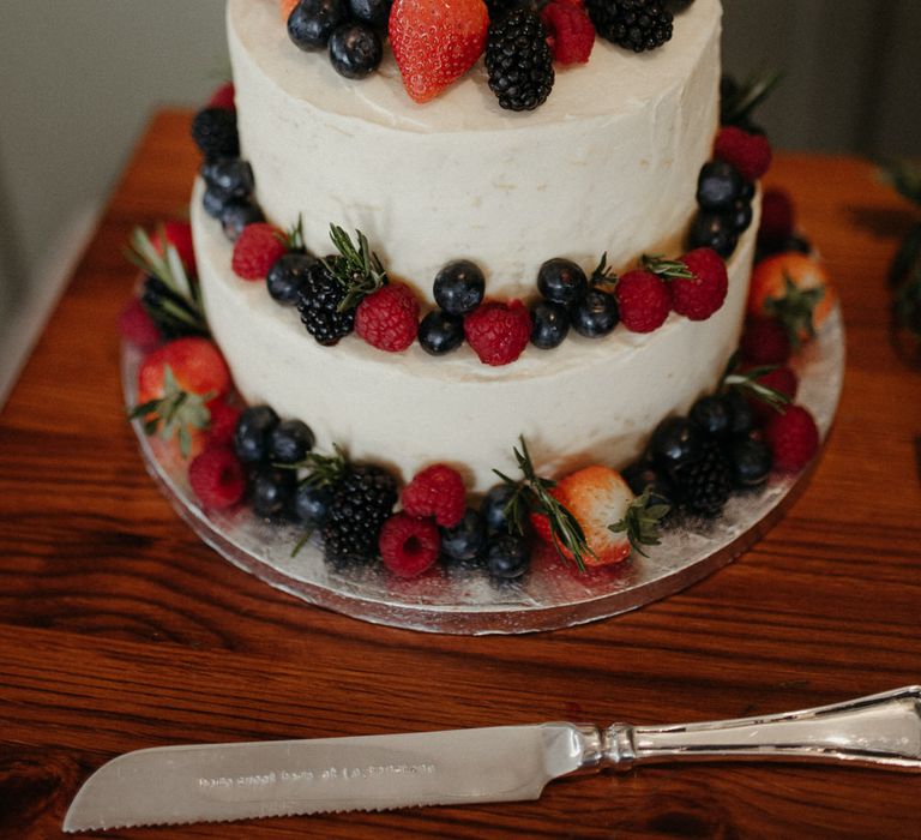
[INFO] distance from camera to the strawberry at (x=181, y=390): 58 centimeters
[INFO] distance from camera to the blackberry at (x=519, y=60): 48 centimeters
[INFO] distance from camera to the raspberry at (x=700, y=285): 52 centimeters
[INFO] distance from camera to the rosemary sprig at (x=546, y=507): 53 centimeters
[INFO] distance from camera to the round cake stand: 54 centimeters
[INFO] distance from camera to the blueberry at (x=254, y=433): 56 centimeters
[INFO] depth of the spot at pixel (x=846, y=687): 52 centimeters
